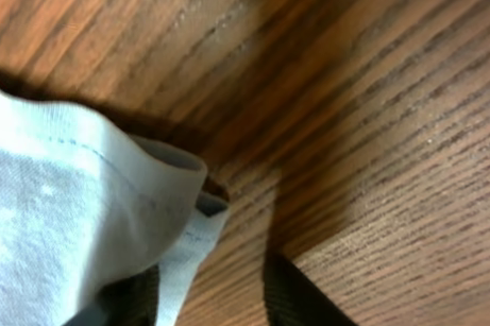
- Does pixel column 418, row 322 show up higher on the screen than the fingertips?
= no
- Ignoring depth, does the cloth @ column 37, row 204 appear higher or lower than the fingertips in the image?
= higher
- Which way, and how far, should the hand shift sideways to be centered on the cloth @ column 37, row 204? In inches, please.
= 1.8 left
